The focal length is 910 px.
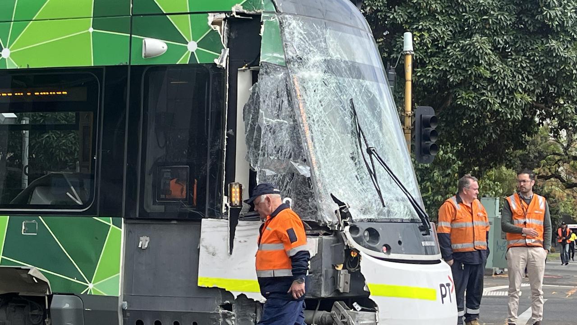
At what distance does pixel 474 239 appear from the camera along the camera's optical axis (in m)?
10.7

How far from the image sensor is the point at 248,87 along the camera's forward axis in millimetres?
7293

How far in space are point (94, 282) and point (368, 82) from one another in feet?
9.28

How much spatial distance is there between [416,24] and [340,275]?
9748mm

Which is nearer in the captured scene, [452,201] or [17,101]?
[17,101]

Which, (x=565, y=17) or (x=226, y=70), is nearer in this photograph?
(x=226, y=70)

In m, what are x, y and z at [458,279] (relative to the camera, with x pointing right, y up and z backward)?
(2.01, -1.38, -10.83)

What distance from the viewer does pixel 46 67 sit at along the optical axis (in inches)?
305

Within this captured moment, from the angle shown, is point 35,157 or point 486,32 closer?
point 35,157

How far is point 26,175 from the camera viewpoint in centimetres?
774

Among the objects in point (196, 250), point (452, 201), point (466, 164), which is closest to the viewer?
point (196, 250)

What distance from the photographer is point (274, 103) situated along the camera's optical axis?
7.25 meters

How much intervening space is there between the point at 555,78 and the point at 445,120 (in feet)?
6.76

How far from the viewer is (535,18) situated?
52.7 feet

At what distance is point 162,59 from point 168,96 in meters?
0.30

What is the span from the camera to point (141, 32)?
7.49m

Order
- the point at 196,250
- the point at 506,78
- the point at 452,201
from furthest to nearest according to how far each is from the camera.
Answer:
the point at 506,78
the point at 452,201
the point at 196,250

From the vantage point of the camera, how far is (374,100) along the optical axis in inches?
309

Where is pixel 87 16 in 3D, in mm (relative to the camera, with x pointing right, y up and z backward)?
(-1683, 1226, -7652)

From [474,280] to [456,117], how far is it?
6.04 metres

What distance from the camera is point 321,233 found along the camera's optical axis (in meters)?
7.05

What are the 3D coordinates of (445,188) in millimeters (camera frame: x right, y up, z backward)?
(3551, -598, -20703)

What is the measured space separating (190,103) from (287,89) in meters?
0.79
